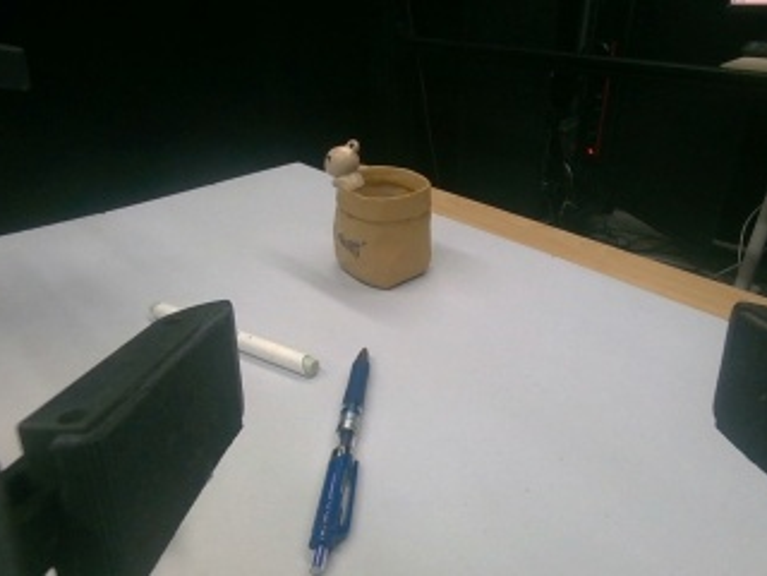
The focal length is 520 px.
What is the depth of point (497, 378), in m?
0.327
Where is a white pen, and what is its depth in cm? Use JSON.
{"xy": [255, 346], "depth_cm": 33.9}
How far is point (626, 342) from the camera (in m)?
0.361
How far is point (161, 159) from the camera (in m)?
0.959
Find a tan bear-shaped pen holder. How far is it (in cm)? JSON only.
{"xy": [382, 210], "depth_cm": 38.6}
